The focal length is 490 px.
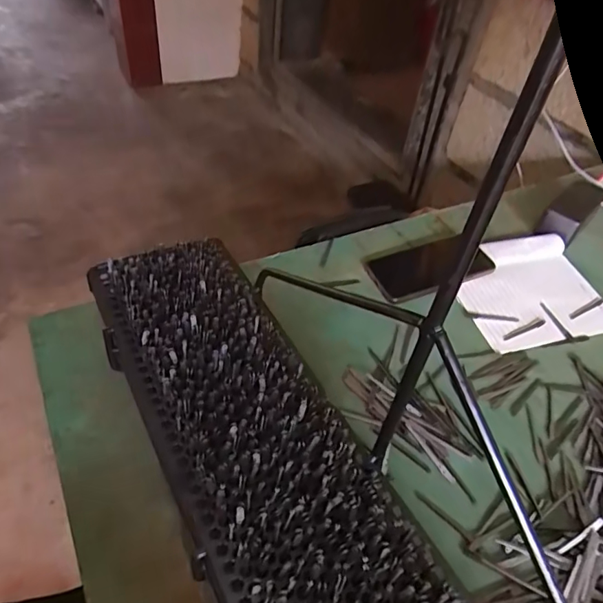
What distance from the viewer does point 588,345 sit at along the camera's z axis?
0.596m

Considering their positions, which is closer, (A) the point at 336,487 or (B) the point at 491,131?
(A) the point at 336,487

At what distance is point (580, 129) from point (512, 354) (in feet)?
2.542

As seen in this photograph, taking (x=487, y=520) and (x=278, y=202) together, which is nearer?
(x=487, y=520)

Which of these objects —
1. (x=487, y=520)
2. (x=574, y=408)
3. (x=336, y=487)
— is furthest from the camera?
(x=574, y=408)

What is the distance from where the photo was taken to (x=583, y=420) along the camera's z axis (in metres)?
0.520

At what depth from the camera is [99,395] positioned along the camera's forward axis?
1.554ft

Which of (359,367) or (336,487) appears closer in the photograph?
(336,487)

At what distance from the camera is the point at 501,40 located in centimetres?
121.3

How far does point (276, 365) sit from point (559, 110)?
3.325 ft

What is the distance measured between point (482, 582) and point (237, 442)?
0.756ft

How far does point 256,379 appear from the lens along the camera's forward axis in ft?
1.366

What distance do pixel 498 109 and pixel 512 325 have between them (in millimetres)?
852

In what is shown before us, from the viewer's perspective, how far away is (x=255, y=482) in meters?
0.354

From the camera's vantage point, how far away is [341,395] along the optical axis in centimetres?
51.6

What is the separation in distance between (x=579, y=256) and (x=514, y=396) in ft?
0.987

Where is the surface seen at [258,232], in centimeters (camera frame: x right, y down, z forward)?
(-14.8, -23.8, 169.9)

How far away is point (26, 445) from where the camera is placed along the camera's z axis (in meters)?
1.091

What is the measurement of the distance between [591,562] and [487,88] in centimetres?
116.9

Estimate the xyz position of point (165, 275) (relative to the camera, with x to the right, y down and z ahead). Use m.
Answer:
(-0.134, -0.025, 0.488)

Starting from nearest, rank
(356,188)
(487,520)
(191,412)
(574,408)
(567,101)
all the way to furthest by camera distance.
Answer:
1. (191,412)
2. (487,520)
3. (574,408)
4. (567,101)
5. (356,188)

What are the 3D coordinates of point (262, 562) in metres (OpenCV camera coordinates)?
(-0.026, 0.173, 0.330)

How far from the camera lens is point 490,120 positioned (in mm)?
1267
